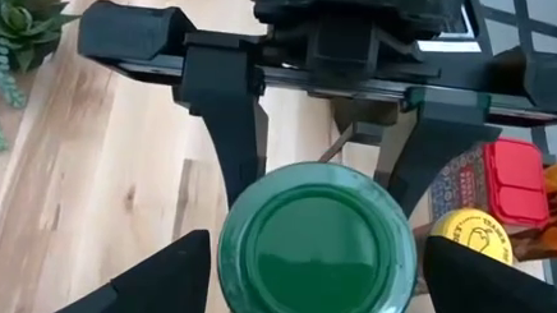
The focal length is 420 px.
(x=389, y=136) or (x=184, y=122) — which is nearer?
(x=389, y=136)

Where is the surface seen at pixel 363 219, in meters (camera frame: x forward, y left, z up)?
(0.088, -0.018, -0.013)

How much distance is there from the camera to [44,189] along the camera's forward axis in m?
0.433

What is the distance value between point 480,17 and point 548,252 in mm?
258

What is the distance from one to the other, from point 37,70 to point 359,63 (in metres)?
0.464

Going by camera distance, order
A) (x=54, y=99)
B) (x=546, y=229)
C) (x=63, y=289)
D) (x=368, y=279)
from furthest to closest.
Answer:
(x=54, y=99), (x=63, y=289), (x=546, y=229), (x=368, y=279)

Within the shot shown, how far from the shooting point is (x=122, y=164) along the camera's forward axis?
46.1 centimetres

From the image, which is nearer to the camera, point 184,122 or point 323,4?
point 323,4

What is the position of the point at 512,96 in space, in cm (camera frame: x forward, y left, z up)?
(14.2, -8.1, 2.1)

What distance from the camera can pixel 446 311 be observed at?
93mm

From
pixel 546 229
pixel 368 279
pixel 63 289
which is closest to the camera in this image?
pixel 368 279

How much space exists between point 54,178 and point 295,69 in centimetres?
37.9

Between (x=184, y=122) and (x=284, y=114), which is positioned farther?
(x=284, y=114)

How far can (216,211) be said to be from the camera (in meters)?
0.466

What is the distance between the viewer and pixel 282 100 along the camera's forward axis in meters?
0.539

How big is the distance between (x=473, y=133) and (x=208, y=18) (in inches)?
18.82

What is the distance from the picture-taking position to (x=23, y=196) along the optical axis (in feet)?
1.397

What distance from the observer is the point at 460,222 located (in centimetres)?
24.0

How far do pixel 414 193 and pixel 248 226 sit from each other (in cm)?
8.6

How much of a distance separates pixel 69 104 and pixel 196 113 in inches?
15.09

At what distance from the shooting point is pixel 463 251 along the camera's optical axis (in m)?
0.093

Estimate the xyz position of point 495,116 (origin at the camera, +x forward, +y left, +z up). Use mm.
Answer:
(151, -79, 14)

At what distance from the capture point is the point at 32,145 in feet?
1.467
